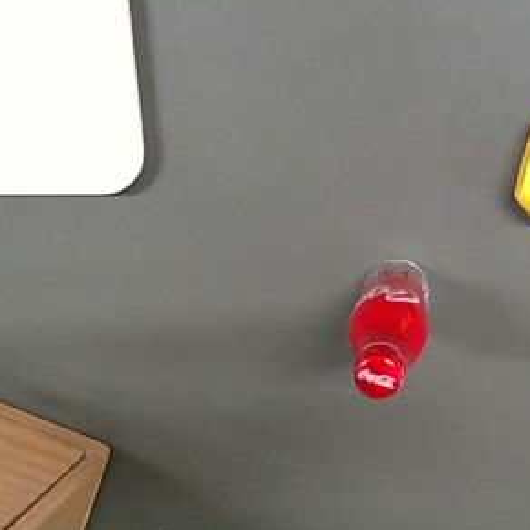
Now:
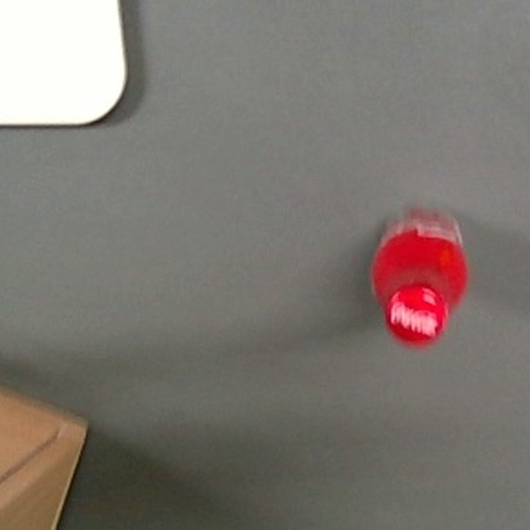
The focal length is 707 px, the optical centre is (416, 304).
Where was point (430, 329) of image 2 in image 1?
[389, 384]
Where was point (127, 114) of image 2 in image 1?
[144, 185]
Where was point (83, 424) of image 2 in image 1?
[106, 446]
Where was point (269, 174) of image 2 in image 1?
[266, 236]
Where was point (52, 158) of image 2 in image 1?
[82, 221]
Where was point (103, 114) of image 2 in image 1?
[125, 186]
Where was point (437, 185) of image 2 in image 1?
[409, 245]
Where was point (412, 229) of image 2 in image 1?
[381, 293]
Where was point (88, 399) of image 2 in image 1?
[110, 422]
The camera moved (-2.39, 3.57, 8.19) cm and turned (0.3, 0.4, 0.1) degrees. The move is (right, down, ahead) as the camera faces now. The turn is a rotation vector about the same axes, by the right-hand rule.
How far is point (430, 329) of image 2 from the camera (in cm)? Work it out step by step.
In image 1: (389, 384)
Lens distortion: small
With the camera's turn undone = (389, 384) rotated by (-0.3, -0.4, -0.1) degrees = (384, 388)
Parallax in y = 388 - 329 = 59 px
Pixels from centre = 388 - 304 = 84 px
Depth = (focal length · move down - pixels from centre · move ahead) / parallax = (707 · 3.57 - 84 · 8.19) / 59 = (2523.99 - 687.96) / 59 = 1836.03 / 59 = 31.1 cm
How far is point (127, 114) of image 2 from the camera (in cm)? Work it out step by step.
In image 1: (144, 185)
Lens distortion: small
With the camera's turn undone = (144, 185) rotated by (-0.3, -0.4, -0.1) degrees = (138, 189)
Parallax in y = 189 - 114 = 75 px
Pixels from centre = 189 - 304 = -115 px
Depth = (focal length · move down - pixels from centre · move ahead) / parallax = (707 · 3.57 - (-115) · 8.19) / 75 = (2523.99 - (-941.85)) / 75 = 3465.84 / 75 = 46.2 cm
